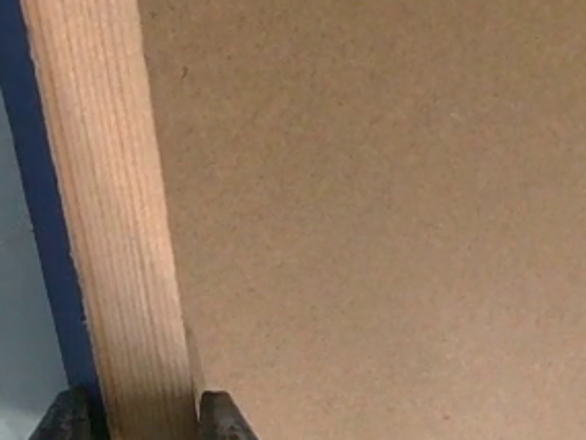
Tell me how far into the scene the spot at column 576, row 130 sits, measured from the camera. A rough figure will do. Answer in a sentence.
From where the picture was taken, the spot at column 576, row 130 is about 20 centimeters away.
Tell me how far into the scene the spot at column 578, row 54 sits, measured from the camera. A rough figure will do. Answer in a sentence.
From where the picture was taken, the spot at column 578, row 54 is about 19 centimeters away.
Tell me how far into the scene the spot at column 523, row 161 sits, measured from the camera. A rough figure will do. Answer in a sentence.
From where the picture was taken, the spot at column 523, row 161 is about 19 centimeters away.
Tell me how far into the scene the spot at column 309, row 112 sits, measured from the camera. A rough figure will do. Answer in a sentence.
From where the picture was taken, the spot at column 309, row 112 is about 15 centimeters away.
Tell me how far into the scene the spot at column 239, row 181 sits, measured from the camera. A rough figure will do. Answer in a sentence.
From where the picture was taken, the spot at column 239, row 181 is about 15 centimeters away.
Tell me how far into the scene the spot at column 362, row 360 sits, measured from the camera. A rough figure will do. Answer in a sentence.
From where the picture was taken, the spot at column 362, row 360 is about 18 centimeters away.
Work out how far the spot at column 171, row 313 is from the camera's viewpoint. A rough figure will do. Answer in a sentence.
In this image, the depth of the spot at column 171, row 313 is roughly 14 centimeters.
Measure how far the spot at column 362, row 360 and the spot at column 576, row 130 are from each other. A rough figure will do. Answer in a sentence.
The actual distance between the spot at column 362, row 360 and the spot at column 576, row 130 is close to 7 centimeters.
